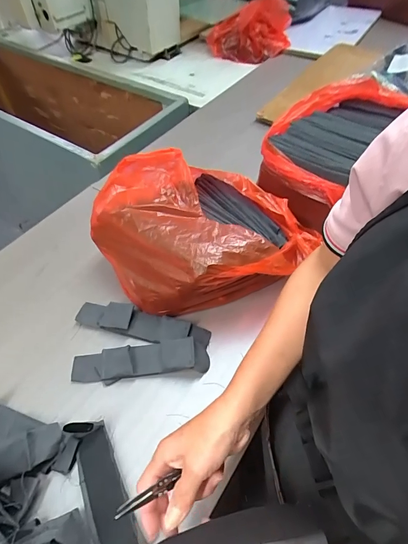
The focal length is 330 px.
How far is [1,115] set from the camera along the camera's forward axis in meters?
1.12

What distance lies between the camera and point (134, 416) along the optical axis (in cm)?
47.2

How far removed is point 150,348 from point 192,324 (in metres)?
0.08

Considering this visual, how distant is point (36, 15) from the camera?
213.9 cm

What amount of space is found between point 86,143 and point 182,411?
160.4cm

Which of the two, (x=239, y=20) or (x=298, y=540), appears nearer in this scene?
(x=298, y=540)

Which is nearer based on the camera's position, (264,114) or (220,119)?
(264,114)

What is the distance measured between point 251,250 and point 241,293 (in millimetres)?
133

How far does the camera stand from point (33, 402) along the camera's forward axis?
1.616 ft

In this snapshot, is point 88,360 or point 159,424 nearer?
point 159,424

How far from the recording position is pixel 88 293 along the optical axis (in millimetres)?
606

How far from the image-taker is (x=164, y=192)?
0.50 m

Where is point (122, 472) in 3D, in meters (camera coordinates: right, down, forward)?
(-0.109, 0.267, 0.434)

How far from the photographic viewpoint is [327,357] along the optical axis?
0.23 meters

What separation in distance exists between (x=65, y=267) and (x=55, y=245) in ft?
0.20

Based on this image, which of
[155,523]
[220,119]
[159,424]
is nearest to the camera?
[155,523]

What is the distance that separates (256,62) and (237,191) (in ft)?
2.77

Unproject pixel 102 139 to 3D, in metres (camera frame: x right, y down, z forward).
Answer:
(-0.505, -0.662, 1.619)

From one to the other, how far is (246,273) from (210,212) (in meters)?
0.13

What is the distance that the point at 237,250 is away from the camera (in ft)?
1.51

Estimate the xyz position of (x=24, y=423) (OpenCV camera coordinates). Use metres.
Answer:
(-0.247, 0.208, 0.448)

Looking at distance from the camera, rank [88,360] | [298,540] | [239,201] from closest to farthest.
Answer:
[298,540], [88,360], [239,201]

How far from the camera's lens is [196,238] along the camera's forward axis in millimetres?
470
